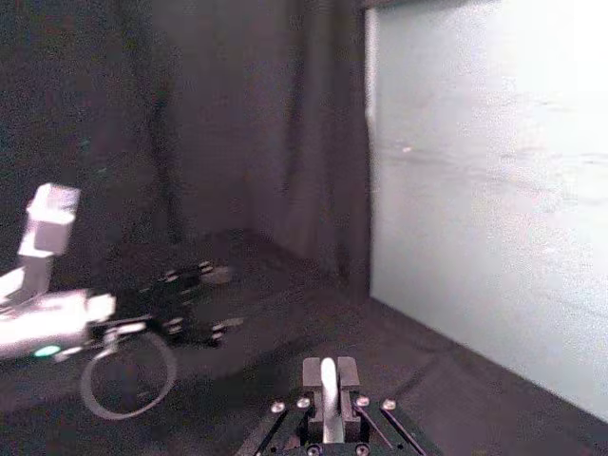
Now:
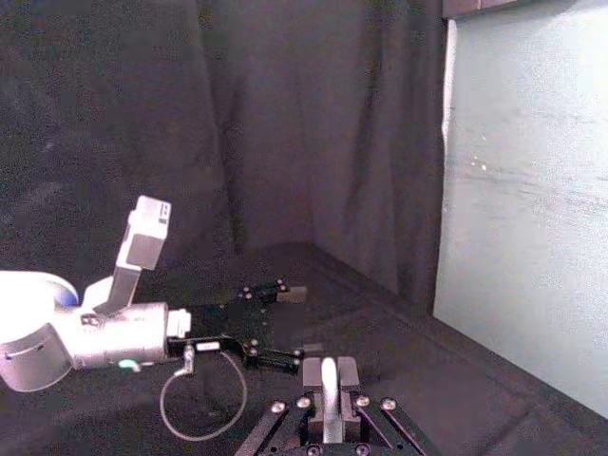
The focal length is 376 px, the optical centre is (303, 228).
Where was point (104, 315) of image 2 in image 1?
[18, 304]
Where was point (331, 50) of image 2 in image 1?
[257, 37]
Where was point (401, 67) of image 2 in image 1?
[327, 54]
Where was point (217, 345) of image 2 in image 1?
[140, 326]
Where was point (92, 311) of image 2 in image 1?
[5, 299]
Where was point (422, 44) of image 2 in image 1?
[345, 31]
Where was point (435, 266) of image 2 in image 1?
[369, 244]
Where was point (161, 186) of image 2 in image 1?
[88, 177]
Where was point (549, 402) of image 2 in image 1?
[451, 355]
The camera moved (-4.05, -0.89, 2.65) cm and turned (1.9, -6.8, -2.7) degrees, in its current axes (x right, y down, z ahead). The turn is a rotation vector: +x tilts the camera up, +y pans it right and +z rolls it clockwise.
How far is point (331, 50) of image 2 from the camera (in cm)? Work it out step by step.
Match in image 1: (257, 37)
Lens distortion: small
Corrected for the turn = (257, 37) rotated by (-1.9, 6.8, 2.7) degrees = (311, 53)
Parallax in x = 311 - 331 = -20 px
Pixels from centre = 311 - 303 = 8 px
Depth = (focal length * move right - pixels from centre * move ahead) / parallax = (376 * (-4.05) - 8 * 2.65) / (-20) = (-1522.8 - 21.2) / (-20) = -1544 / (-20) = 77.2 cm
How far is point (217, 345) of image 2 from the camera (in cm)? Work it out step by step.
Match in image 1: (140, 326)
Lens distortion: small
Corrected for the turn = (140, 326) rotated by (-1.9, 6.8, 2.7) degrees = (185, 328)
Parallax in x = 185 - 217 = -32 px
Pixels from centre = 185 - 303 = -118 px
Depth = (focal length * move right - pixels from centre * move ahead) / parallax = (376 * (-4.05) - (-118) * 2.65) / (-32) = (-1522.8 - (-312.7)) / (-32) = -1210.1 / (-32) = 37.8 cm
